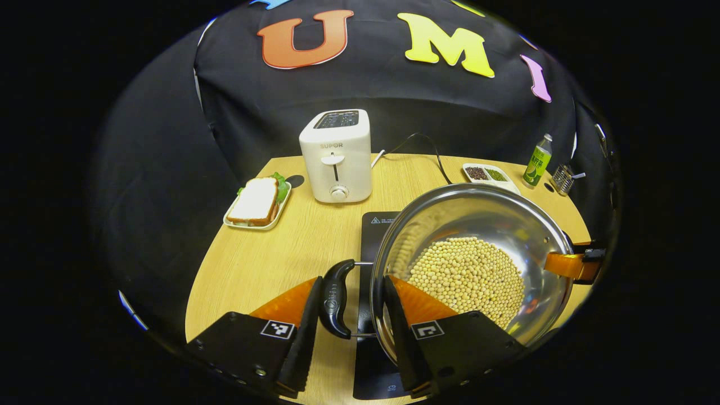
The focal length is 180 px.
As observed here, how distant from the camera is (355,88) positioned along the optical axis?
0.414 meters

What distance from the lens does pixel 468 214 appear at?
0.673ft

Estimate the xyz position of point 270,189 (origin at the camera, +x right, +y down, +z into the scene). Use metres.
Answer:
(-0.175, -0.034, 0.327)

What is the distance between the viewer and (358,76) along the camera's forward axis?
1.267ft

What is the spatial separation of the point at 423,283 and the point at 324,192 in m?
0.237

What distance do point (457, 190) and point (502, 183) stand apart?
32.1 cm

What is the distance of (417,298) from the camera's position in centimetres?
10.0

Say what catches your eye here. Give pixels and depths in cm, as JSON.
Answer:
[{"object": "black induction cooktop", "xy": [374, 222], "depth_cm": 25.4}, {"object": "white toaster", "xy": [336, 154], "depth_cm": 26.6}, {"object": "sandwich plate", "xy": [257, 202], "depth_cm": 30.4}, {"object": "steel pot", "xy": [506, 222], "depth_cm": 19.3}]

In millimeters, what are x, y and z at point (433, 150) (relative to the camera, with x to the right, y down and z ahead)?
(258, -211, 550)

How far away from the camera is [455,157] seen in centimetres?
48.1

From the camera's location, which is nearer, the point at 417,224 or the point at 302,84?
the point at 417,224

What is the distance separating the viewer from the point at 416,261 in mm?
196

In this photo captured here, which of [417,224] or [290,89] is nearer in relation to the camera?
[417,224]

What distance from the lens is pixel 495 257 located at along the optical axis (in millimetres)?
187

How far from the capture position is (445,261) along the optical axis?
0.192m

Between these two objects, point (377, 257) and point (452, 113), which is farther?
point (452, 113)

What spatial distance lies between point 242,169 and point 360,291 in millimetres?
673

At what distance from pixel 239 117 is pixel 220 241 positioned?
467 millimetres
